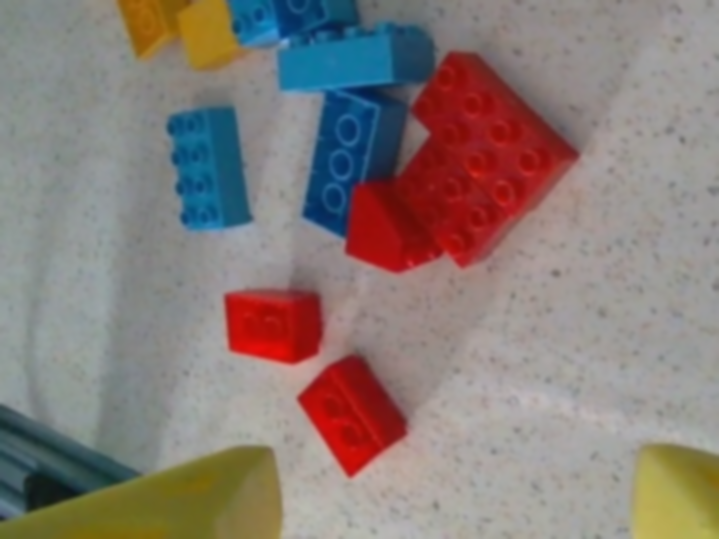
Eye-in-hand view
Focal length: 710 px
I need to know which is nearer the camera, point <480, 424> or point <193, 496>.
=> Point <193, 496>
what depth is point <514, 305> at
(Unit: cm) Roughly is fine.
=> 30 centimetres
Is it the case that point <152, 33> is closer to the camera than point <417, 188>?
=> No
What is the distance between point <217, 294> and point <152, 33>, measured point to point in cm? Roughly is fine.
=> 15 centimetres
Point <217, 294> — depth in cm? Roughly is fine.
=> 42 centimetres
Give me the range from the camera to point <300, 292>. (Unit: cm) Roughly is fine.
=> 37 centimetres
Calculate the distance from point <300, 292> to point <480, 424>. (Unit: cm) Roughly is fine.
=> 12 centimetres
